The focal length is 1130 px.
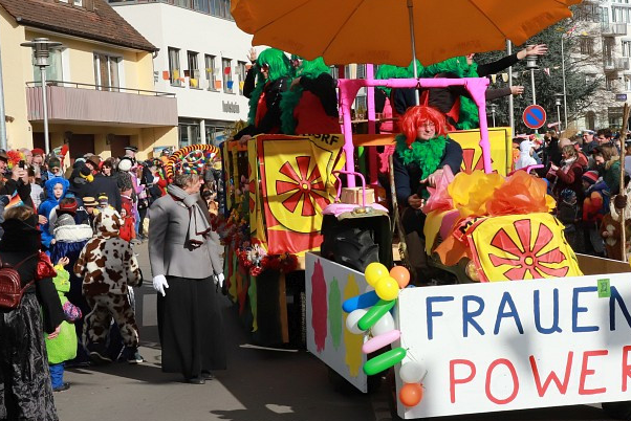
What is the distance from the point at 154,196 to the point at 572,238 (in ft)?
41.0

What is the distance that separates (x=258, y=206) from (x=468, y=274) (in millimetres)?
3091

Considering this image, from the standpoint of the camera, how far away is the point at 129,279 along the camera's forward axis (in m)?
10.5

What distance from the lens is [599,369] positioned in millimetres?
6453

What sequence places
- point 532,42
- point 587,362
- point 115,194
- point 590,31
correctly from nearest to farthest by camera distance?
point 587,362, point 115,194, point 532,42, point 590,31

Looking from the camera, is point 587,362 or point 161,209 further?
point 161,209

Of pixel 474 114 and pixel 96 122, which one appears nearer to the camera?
pixel 474 114

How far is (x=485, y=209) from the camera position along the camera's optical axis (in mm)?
7096

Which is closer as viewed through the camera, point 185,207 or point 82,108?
point 185,207

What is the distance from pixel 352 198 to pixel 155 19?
141ft

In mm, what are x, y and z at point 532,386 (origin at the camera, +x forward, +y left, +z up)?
(6414, -1237, -1006)

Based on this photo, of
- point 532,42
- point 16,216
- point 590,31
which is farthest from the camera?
point 590,31

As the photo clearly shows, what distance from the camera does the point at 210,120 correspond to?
54696 millimetres

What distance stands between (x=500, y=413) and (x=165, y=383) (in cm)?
329

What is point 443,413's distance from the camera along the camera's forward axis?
636 centimetres

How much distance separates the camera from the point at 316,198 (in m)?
9.68

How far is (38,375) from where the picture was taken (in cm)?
771

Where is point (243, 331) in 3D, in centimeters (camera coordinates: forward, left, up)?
(1228, 76, -129)

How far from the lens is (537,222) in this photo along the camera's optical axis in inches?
271

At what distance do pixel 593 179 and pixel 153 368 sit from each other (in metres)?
7.31

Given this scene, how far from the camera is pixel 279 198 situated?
962 centimetres

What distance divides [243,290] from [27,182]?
4066mm

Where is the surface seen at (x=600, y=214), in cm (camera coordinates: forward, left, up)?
(1388, -354, -5)
